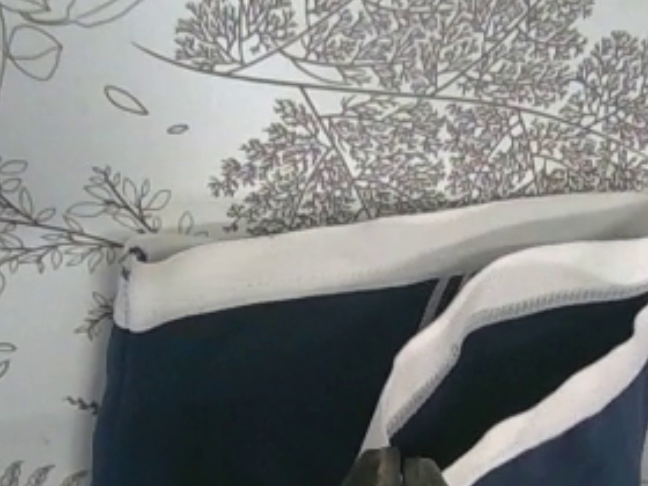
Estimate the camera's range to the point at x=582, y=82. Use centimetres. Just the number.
21.1
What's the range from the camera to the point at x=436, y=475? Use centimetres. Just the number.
12.6
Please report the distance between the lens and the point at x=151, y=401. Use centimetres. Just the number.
20.5
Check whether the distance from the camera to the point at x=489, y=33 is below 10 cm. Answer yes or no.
No.
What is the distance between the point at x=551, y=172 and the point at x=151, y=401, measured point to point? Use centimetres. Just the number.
10.8
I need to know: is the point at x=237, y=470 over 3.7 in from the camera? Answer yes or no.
Yes.
